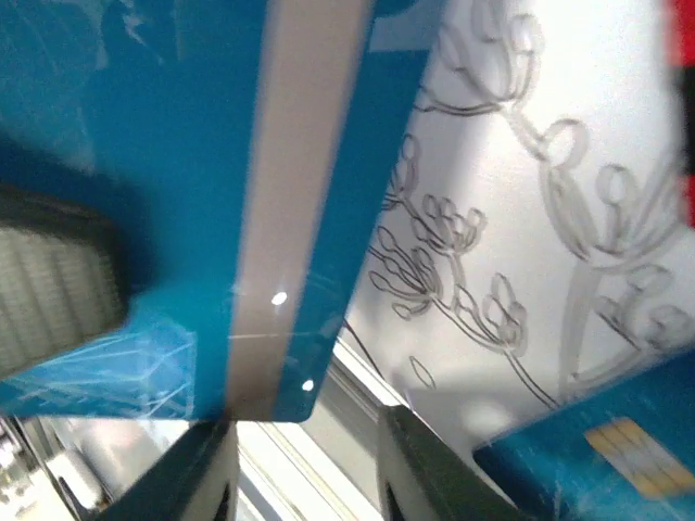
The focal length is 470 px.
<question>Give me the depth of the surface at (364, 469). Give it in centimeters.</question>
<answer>11.7 cm</answer>
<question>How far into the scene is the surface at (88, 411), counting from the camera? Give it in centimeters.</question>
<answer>7.7 cm</answer>
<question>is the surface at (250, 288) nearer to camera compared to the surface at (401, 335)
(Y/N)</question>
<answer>Y</answer>
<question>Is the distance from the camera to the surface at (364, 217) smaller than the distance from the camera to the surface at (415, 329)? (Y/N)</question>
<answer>Y</answer>
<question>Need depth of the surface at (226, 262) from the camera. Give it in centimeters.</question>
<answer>6.2 cm</answer>
